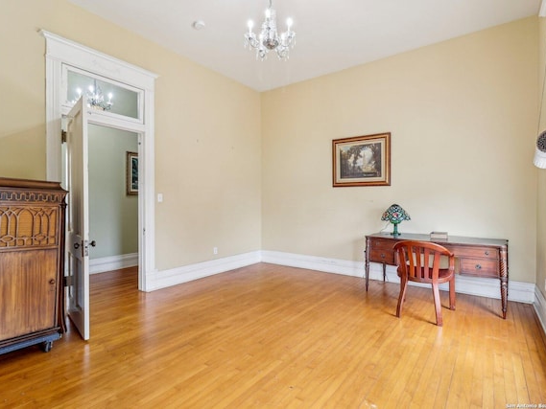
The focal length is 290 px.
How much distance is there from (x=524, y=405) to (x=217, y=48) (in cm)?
486

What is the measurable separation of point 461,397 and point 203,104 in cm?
474

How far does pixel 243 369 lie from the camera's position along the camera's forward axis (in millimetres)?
2176

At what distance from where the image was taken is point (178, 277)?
14.6 ft

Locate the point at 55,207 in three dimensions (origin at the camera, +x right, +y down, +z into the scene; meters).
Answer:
(-1.84, 0.02, 2.55)

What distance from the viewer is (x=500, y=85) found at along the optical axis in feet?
11.6

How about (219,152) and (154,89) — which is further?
(219,152)

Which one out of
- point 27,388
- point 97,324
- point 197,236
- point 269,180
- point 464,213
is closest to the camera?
point 27,388

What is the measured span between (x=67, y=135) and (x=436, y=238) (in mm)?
4368

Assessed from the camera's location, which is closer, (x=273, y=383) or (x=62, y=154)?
(x=273, y=383)

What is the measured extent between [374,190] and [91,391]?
160 inches

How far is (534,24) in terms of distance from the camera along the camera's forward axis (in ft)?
11.0

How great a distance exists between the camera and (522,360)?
2200mm

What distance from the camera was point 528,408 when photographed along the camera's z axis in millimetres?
1699

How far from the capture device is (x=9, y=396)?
6.25 feet

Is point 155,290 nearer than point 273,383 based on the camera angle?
No

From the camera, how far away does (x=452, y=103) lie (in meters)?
3.86

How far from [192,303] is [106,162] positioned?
3.31 metres

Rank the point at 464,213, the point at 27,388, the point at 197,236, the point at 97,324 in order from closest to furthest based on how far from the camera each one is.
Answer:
the point at 27,388, the point at 97,324, the point at 464,213, the point at 197,236

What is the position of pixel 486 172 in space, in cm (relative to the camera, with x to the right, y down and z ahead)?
(270, -40, 363)

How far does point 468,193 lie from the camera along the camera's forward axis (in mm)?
3751

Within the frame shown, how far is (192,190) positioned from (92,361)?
278 cm

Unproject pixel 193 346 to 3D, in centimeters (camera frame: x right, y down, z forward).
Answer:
(-68, 121, 254)
